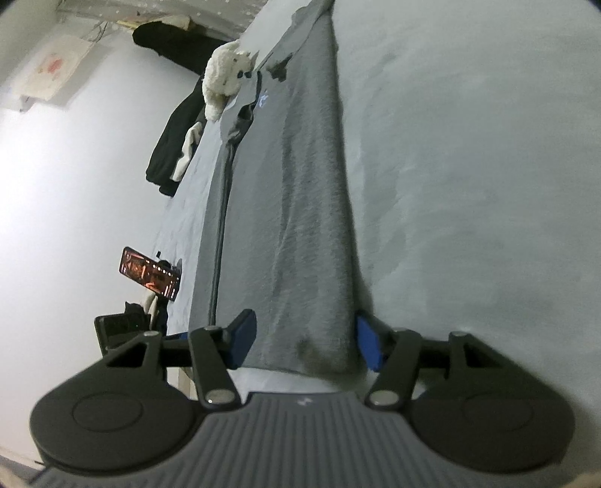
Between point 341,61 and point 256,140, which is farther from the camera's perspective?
point 256,140

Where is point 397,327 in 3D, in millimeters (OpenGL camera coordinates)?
(43, -36, -120)

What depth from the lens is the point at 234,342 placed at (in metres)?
0.097

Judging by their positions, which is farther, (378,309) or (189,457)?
(378,309)

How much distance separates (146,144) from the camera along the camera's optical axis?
5.679 feet

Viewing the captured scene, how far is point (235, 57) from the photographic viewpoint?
55.8 cm

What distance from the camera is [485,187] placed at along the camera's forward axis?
97 millimetres

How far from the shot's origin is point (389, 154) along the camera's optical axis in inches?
5.90

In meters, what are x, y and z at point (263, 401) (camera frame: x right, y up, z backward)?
(-0.009, -0.035, -0.058)

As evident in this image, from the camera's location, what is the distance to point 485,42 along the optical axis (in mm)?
98

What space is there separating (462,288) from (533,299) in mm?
31

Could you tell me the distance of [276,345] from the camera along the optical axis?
0.190 meters

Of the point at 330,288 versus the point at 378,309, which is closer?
the point at 378,309

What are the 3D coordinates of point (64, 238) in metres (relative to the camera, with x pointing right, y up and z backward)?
(-1.562, 0.064, -1.328)

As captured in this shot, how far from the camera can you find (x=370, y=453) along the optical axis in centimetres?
4.1

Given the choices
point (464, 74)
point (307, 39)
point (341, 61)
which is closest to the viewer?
point (464, 74)

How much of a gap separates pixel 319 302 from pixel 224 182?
308 mm

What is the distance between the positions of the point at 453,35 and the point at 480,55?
3.3 cm

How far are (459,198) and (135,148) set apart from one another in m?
2.163

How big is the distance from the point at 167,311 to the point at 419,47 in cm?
67.5

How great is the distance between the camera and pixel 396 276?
127 millimetres

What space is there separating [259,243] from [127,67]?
253.3 cm

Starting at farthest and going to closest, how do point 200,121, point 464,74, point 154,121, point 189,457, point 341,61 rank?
point 154,121 → point 200,121 → point 341,61 → point 464,74 → point 189,457
